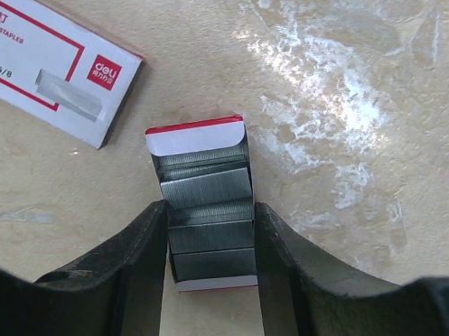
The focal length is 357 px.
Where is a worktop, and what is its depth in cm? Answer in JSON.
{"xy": [390, 54], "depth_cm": 14.0}
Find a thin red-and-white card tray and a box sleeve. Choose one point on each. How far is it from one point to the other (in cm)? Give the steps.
Thin red-and-white card tray: pixel (194, 134), depth ≈ 13.2 cm
Box sleeve: pixel (27, 45), depth ≈ 12.8 cm
Difference in the image plane ≈ 6.9 cm
Depth difference = 13.2 − 12.8 = 0.4 cm
Distance = √(difference in the image plane² + depth difference²) = √(6.9² + 0.4²) = 6.9 cm
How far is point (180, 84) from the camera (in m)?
0.143
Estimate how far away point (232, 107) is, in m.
0.145
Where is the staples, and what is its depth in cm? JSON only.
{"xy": [206, 182], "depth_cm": 13.9}
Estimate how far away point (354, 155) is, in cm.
14.9
